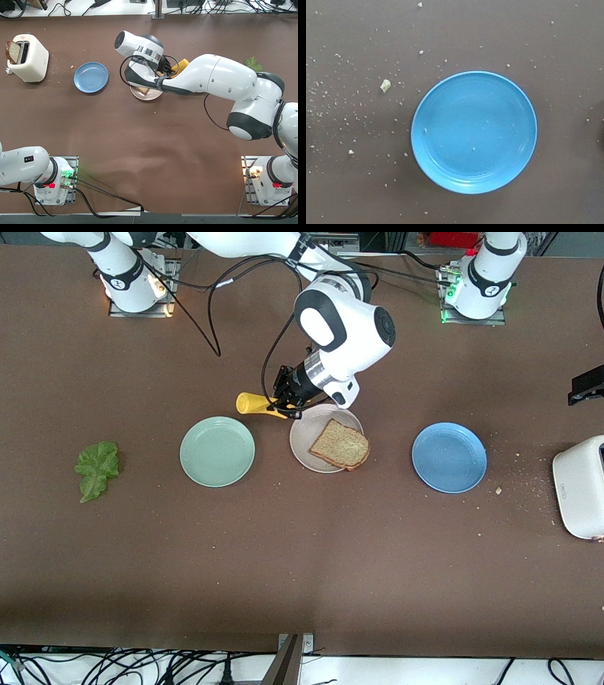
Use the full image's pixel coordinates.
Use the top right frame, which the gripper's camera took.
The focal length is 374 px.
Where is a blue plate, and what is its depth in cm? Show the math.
Location: (473, 132)
Opposite edges: (410, 132), (537, 132)
Span in the image = 537 - 410 = 127 px
True span ≈ 19.9 cm
Depth = focal length × true span / span in the image = 374 × 19.9 / 127 = 58.6 cm
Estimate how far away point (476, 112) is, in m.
0.589
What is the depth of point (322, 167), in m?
0.608
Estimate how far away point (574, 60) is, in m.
0.583
